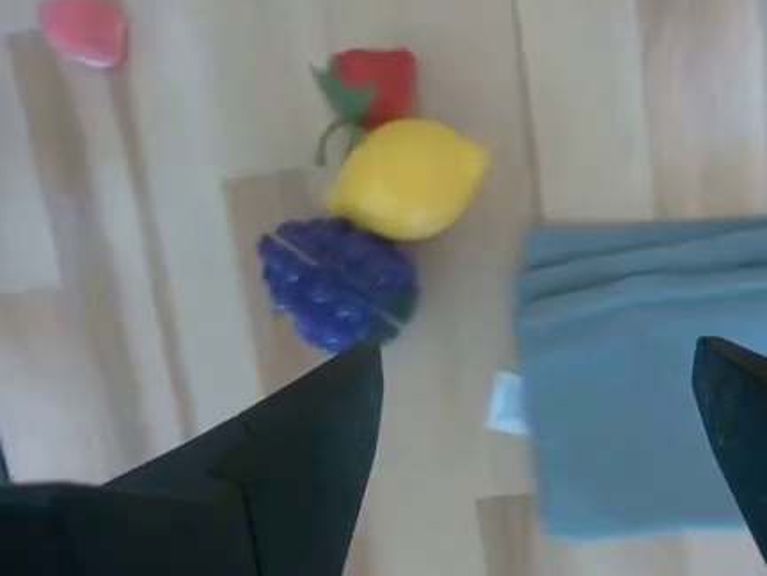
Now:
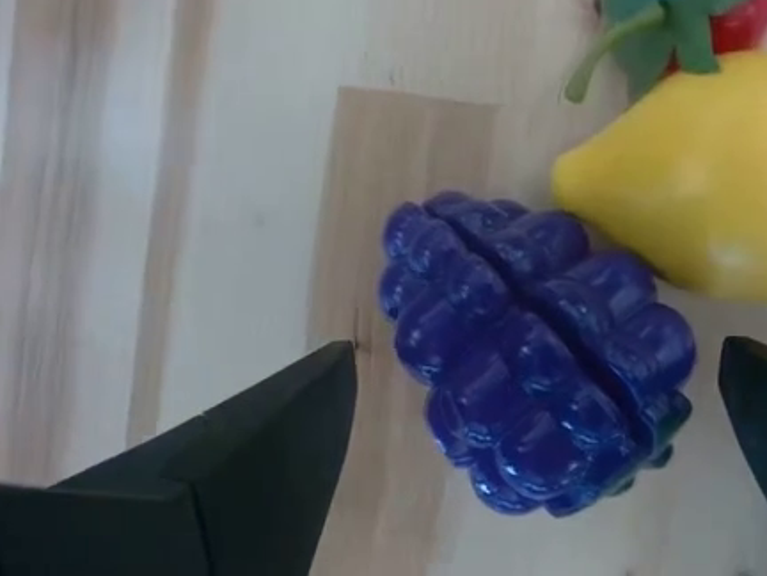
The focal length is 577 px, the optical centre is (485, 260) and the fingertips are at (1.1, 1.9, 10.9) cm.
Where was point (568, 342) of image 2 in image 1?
[336, 280]
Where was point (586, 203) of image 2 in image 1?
[343, 212]
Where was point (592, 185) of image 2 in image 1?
[340, 205]
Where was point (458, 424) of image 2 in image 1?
[303, 324]
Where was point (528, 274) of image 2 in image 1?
[317, 255]
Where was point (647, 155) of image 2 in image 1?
[352, 187]
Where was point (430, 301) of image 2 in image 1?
[282, 279]
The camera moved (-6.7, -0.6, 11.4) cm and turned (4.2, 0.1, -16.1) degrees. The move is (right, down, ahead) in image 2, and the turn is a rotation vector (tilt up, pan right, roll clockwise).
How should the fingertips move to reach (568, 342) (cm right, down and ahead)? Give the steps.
Match in image 1: (336, 280)
Lens distortion: small
Corrected for the turn = (336, 280) rotated by (-4.2, -0.1, 16.1) degrees = (329, 279)
Parallax in x = 329 - 568 = -239 px
Pixels from centre = 329 - 485 = -156 px
Depth = (focal length · move right - pixels from centre · move ahead) / parallax = (577 · (-6.7) - (-156) · 11.4) / (-239) = (-3865.9 - (-1778.4)) / (-239) = -2087.5 / (-239) = 8.7 cm
Right of the camera = (x - centre x) · depth / focal length = (568 - 485) · 8.7 / 577 = 1.3 cm
Down from the camera = (y - centre y) · depth / focal length = (342 - 260) · 8.7 / 577 = 1.2 cm
From the fingertips = (right, down, depth) - fingertips = (1.3, 1.2, 8.7) - (1.1, 1.9, 10.9) = (0.2, -0.7, -2.2) cm
Between the fingers? maybe
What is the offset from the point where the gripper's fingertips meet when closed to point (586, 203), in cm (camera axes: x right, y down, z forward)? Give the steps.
Match in image 1: (343, 212)
Lens distortion: small
Corrected for the turn = (343, 212) rotated by (-4.2, -0.1, 16.1) degrees = (356, 216)
Parallax in x = 356 - 586 = -230 px
Pixels from centre = 356 - 485 = -129 px
Depth = (focal length · move right - pixels from centre · move ahead) / parallax = (577 · (-6.7) - (-129) · 11.4) / (-230) = (-3865.9 - (-1470.6)) / (-230) = -2395.3 / (-230) = 10.4 cm
Right of the camera = (x - centre x) · depth / focal length = (586 - 485) · 10.4 / 577 = 1.8 cm
Down from the camera = (y - centre y) · depth / focal length = (203 - 260) · 10.4 / 577 = -1.0 cm
From the fingertips = (right, down, depth) - fingertips = (1.8, -1.0, 10.4) - (1.1, 1.9, 10.9) = (0.7, -2.9, -0.5) cm
Between the fingers? no
